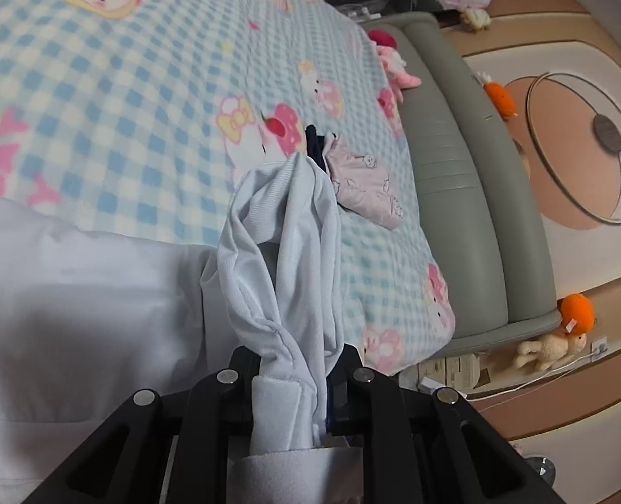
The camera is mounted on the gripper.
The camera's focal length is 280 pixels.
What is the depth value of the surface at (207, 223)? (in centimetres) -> ~20.3 cm.
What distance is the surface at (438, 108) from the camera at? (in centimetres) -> ~88.5 cm.
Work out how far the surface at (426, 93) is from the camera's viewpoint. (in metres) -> ~0.894 m.
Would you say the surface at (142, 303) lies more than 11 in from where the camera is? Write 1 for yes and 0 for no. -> 0
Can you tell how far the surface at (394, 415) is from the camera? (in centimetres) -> ~6.4 cm.
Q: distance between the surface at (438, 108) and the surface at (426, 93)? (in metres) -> ~0.078 m.
